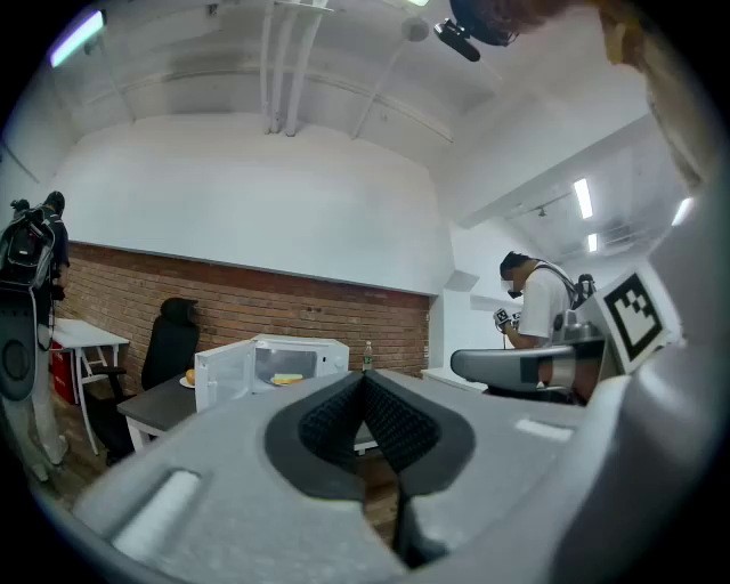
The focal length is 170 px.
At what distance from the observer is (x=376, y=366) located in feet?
4.415

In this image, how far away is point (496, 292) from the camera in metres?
1.995

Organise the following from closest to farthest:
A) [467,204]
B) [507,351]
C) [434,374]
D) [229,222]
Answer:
[507,351] → [229,222] → [434,374] → [467,204]

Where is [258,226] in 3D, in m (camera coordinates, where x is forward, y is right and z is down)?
(1.046, -0.750, -0.433)

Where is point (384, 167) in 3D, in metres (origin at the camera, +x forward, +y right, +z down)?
(1.622, 0.202, -1.309)

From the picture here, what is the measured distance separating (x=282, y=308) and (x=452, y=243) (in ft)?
5.064

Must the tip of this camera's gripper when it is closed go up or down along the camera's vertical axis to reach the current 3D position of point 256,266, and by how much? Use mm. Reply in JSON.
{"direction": "up", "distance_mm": 199}

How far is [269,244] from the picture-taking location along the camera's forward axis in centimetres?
106.4

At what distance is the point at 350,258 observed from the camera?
50.53 inches

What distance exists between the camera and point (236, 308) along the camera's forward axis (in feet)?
3.368

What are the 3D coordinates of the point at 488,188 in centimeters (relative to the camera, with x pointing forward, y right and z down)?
(120.6, 108.4, -88.4)

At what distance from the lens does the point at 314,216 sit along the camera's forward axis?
1222mm

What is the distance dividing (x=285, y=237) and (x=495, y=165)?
1.865 m

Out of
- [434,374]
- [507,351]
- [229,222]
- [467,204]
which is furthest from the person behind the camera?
[467,204]

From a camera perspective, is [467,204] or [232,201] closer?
[232,201]

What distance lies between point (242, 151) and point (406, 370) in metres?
2.427

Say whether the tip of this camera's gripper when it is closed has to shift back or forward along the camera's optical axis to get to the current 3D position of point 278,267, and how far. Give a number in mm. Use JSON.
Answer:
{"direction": "forward", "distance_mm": 958}

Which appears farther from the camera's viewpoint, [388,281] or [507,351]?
[388,281]

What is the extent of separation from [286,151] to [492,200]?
1844 mm

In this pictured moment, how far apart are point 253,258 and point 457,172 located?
211.2cm

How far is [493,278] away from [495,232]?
0.945 metres

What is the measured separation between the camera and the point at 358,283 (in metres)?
1.315

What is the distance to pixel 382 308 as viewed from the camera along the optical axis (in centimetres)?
146.7

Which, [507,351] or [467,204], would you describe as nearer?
[507,351]

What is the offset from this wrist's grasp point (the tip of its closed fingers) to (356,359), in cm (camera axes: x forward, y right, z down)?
(118.4, -8.5, 51.0)

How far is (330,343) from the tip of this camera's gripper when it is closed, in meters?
0.749

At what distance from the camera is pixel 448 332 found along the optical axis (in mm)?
1464
